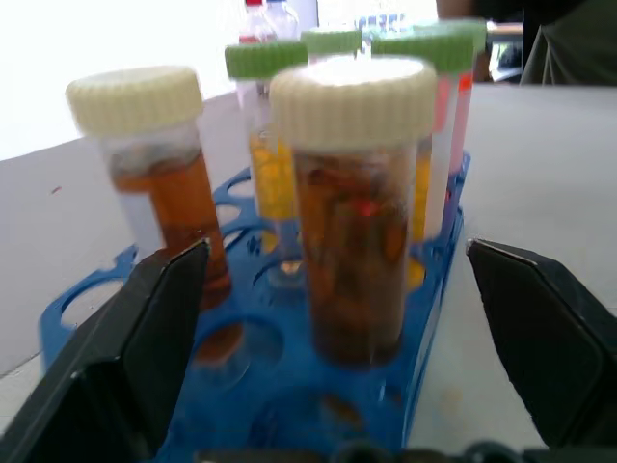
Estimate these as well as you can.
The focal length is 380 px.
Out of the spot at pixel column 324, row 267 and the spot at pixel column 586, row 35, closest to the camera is the spot at pixel column 324, row 267.
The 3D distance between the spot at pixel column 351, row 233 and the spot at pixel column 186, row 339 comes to 43 mm.
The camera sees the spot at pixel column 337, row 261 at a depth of 93 mm.
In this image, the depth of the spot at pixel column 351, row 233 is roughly 87 mm.
